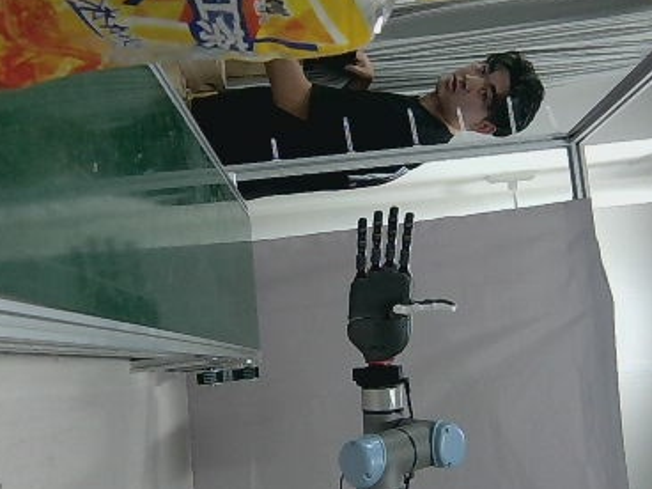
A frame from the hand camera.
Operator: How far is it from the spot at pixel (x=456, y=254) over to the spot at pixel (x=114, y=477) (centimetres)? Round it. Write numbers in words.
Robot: Ninety-two centimetres.
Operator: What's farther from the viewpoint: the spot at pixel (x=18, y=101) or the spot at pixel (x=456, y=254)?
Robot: The spot at pixel (x=456, y=254).
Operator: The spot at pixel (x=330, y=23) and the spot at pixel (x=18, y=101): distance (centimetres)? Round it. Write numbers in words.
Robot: Nineteen centimetres.
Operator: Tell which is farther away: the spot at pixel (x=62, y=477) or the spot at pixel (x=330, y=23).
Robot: The spot at pixel (x=62, y=477).
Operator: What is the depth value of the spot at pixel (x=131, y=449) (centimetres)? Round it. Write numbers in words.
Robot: One hundred thirty-three centimetres.
